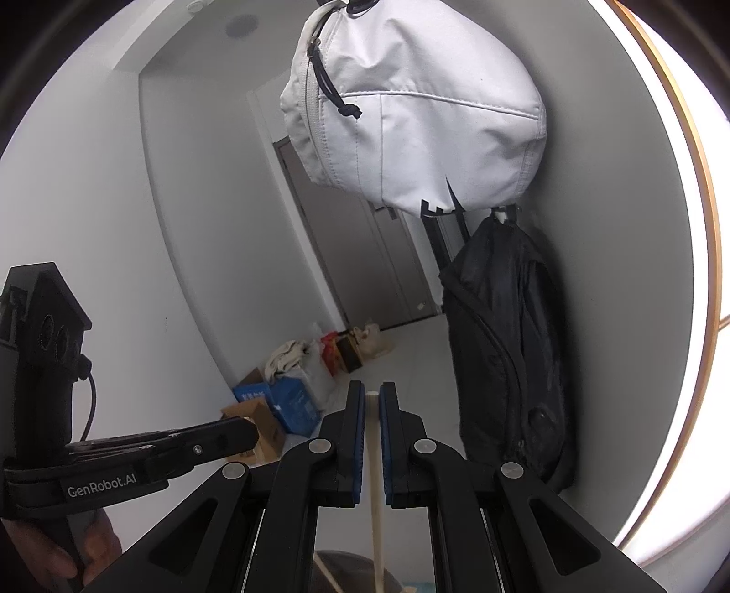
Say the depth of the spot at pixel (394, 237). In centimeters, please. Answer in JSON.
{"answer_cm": 226.5}
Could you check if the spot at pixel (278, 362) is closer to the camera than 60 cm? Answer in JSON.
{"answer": false}
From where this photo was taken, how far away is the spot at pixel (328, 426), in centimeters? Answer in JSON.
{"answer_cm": 9.9}
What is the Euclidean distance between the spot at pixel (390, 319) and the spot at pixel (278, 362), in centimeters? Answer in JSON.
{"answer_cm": 132.8}
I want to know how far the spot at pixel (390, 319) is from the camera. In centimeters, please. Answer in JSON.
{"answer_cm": 254.0}
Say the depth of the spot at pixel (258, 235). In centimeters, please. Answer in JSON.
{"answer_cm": 184.4}
